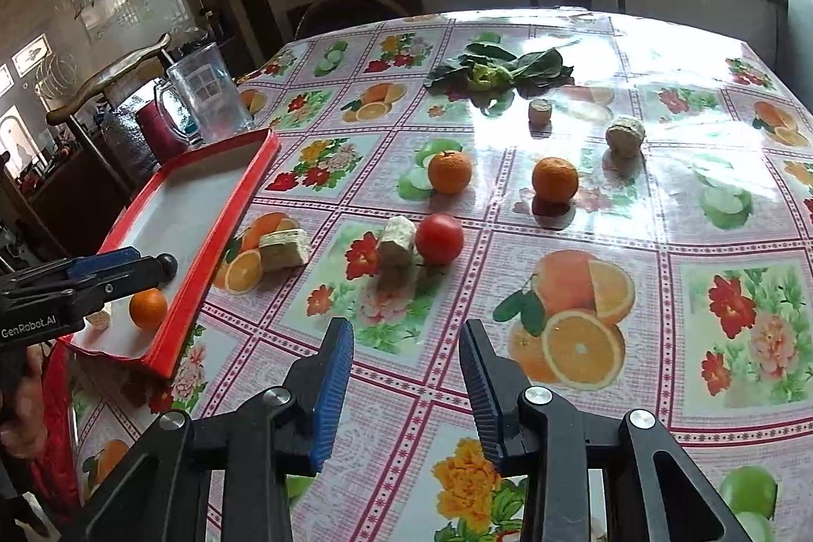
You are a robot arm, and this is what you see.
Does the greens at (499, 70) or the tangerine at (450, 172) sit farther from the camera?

Of the greens at (499, 70) and the tangerine at (450, 172), the camera is farther from the greens.

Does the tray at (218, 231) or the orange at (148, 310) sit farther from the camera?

Of the tray at (218, 231) and the orange at (148, 310), the camera is farther from the tray.

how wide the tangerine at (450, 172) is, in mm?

Width-wise, the tangerine at (450, 172) comes in at 33 mm.

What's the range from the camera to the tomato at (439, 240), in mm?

From the viewpoint of this photo, the tomato at (439, 240) is 218 mm away.

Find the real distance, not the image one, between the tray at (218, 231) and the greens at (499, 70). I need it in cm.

The estimated distance from the greens at (499, 70) to the tray at (218, 231) is 32.5 cm.

